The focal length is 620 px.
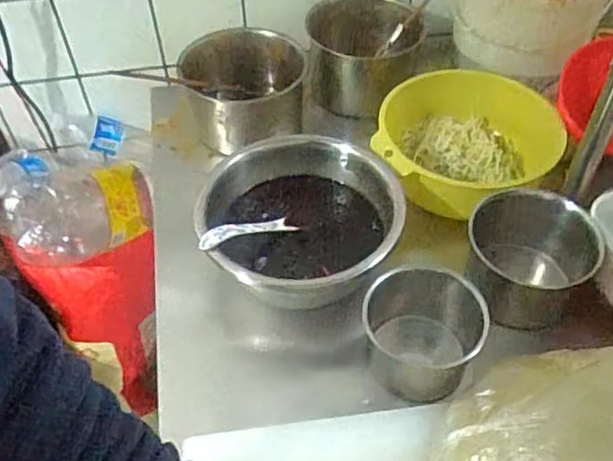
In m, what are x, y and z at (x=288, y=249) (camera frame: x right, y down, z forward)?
(-0.023, 0.025, 0.804)

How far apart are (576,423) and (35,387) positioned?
51.2 cm

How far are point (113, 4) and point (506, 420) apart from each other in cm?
88.2

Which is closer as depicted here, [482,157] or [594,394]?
[594,394]

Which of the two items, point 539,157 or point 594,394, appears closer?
point 594,394

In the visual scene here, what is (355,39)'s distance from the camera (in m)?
1.17

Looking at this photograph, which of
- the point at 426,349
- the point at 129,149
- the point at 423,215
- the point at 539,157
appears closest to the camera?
the point at 426,349

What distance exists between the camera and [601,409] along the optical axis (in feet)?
2.09

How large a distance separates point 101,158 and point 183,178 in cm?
25.6

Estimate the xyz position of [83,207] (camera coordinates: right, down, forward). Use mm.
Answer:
(-399, -41, 1136)

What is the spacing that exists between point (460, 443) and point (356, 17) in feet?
2.70

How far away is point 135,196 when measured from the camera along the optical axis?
3.751 ft

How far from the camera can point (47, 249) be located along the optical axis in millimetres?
1110

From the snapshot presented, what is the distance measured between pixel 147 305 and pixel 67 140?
351 mm

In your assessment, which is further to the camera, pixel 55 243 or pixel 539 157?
pixel 55 243

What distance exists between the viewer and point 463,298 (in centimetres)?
76.4

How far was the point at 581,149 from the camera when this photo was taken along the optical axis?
2.509ft

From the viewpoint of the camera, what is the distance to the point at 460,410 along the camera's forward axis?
0.66 m

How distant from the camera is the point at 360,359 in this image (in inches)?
31.16

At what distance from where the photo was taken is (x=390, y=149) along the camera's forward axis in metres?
0.86

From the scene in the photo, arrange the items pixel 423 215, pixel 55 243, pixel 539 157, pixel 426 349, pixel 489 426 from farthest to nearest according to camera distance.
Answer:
pixel 55 243, pixel 539 157, pixel 423 215, pixel 426 349, pixel 489 426

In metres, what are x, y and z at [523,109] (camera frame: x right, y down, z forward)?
(0.343, -0.190, 0.971)

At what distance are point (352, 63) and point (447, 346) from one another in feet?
1.70
